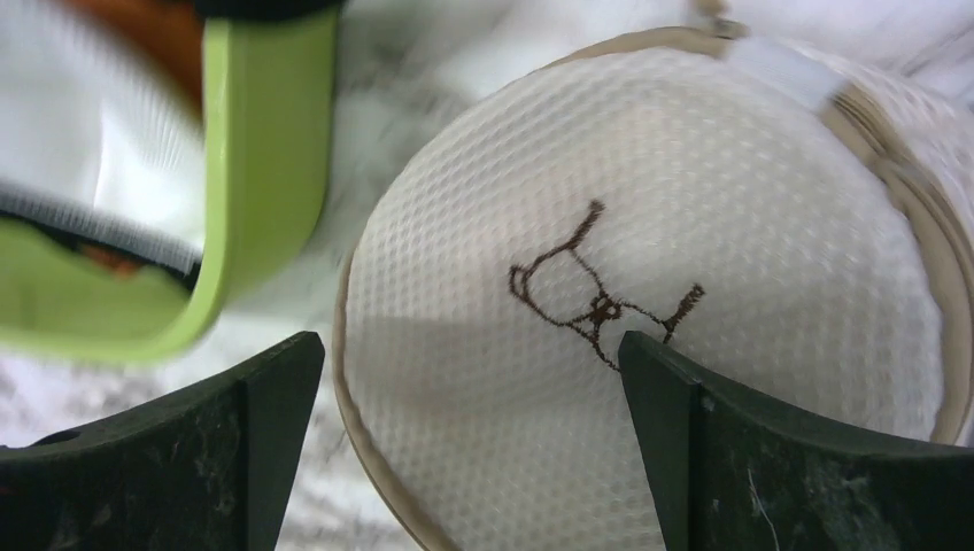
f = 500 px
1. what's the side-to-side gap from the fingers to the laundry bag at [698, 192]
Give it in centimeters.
right: 6.1
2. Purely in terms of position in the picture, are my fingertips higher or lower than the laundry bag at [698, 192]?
lower
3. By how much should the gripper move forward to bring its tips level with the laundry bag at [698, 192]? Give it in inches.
0.7
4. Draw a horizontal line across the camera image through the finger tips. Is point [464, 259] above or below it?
above
